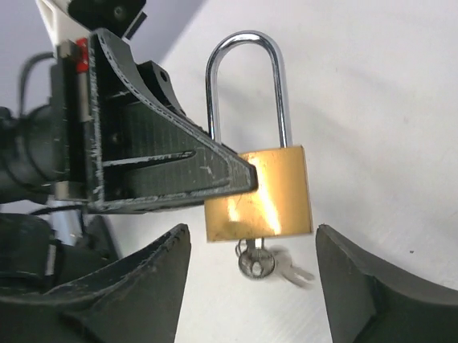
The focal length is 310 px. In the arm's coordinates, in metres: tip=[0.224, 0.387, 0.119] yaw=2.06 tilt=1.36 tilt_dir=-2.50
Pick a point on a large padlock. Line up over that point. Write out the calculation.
Large padlock: pixel (276, 209)
Where the gripper would land: (262, 235)
Gap right in the picture ≈ 0.008 m
Gap up in the picture ≈ 0.013 m
Picture right, in the arm's axes = (cos(yaw), sin(yaw)) = (cos(2.06), sin(2.06)) = (-0.470, 0.883)
Picture up, in the arm's axes = (-sin(yaw), cos(yaw)) = (-0.883, -0.470)
Move = gap right × picture right + gap up × picture up = 0.008 × (-0.470, 0.883) + 0.013 × (-0.883, -0.470) = (-0.015, 0.001) m
Target = tip + move = (0.224, 0.387) + (-0.015, 0.001) = (0.209, 0.388) m
Distance to move = √((-0.015)² + 0.001²) = 0.015 m
Already lined up (within 0.02 m)? 0.015 < 0.02, so yes
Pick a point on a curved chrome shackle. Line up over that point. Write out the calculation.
Curved chrome shackle: pixel (242, 38)
Where the gripper would land: (262, 235)
Gap right in the picture ≈ 0.001 m
Gap up in the picture ≈ 0.117 m
Picture right, in the arm's axes = (cos(yaw), sin(yaw)) = (cos(2.06), sin(2.06)) = (-0.470, 0.883)
Picture up, in the arm's axes = (-sin(yaw), cos(yaw)) = (-0.883, -0.470)
Move = gap right × picture right + gap up × picture up = 0.001 × (-0.470, 0.883) + 0.117 × (-0.883, -0.470) = (-0.104, -0.054) m
Target = tip + move = (0.224, 0.387) + (-0.104, -0.054) = (0.120, 0.333) m
Distance to move = √((-0.104)² + (-0.054)²) = 0.117 m
Already lined up (within 0.02 m)? 0.117 ≥ 0.02, so no
